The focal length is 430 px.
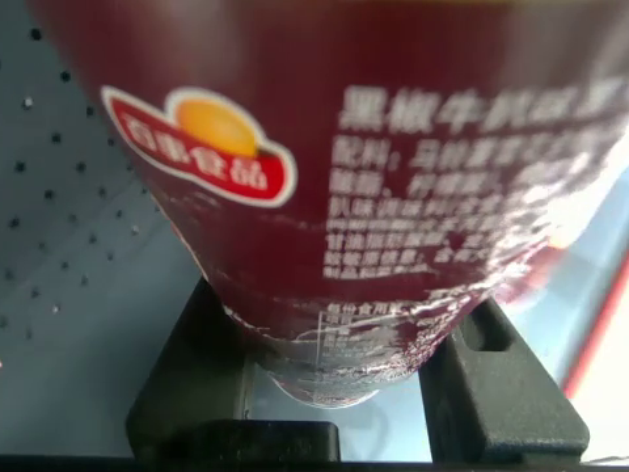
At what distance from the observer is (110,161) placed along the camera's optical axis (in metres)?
0.274

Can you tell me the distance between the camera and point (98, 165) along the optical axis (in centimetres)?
26.8

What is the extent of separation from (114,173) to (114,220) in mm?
37

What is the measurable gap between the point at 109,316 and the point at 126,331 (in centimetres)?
1.9

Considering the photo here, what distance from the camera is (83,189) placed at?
0.265 m

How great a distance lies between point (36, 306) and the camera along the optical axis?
0.893 feet

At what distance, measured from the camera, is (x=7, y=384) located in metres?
0.277

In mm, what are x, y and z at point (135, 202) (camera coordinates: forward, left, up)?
(306, 130, 25)

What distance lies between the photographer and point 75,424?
260 millimetres

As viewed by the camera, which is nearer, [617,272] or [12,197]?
[12,197]

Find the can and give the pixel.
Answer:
(402, 171)

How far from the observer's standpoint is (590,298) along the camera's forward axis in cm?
29.1

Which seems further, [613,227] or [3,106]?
[613,227]

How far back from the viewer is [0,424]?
0.869 feet

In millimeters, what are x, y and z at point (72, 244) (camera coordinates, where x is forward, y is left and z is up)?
(277, 161, -6)

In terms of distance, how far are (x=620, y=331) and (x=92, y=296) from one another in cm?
36.9

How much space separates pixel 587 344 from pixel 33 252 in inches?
13.88
